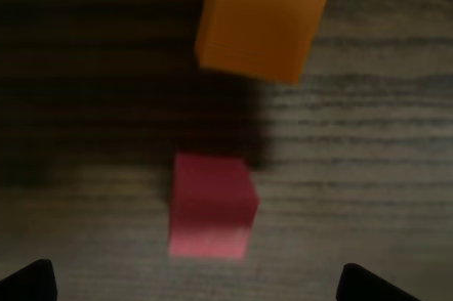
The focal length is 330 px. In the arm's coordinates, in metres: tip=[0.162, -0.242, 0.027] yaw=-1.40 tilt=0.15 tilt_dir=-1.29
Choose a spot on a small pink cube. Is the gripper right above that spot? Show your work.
Small pink cube: at (213, 206)
Going straight down, the gripper lands at: (190, 256)
Gap right in the image ≈ 0.007 m
Gap up in the image ≈ 0.018 m
Image right, in the arm's axes = (cos(yaw), sin(yaw)) = (cos(-1.40), sin(-1.40)) = (0.170, -0.985)
Image up, in the arm's axes = (-sin(yaw), cos(yaw)) = (0.985, 0.170)
Move = gap right · image right + gap up · image up = 0.007 · (0.170, -0.985) + 0.018 · (0.985, 0.170) = (0.019, -0.004) m
Target = tip + move = (0.162, -0.242) + (0.019, -0.004) = (0.181, -0.246) m
Length of the move = √(0.019² + (-0.004)²) = 0.019 m
Lined up (within 0.02 m)? 0.019 < 0.02, so yes
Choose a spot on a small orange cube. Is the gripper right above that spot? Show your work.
Small orange cube: at (261, 22)
Going straight down, the gripper lands at: (190, 256)
Gap right in the image ≈ 0.018 m
Gap up in the image ≈ 0.069 m
Image right, in the arm's axes = (cos(yaw), sin(yaw)) = (cos(-1.40), sin(-1.40)) = (0.170, -0.985)
Image up, in the arm's axes = (-sin(yaw), cos(yaw)) = (0.985, 0.170)
Move = gap right · image right + gap up · image up = 0.018 · (0.170, -0.985) + 0.069 · (0.985, 0.170) = (0.071, -0.006) m
Target = tip + move = (0.162, -0.242) + (0.071, -0.006) = (0.233, -0.248) m
Length of the move = √(0.071² + (-0.006)²) = 0.071 m
Lined up (within 0.02 m)? 0.071 ≥ 0.02, so no
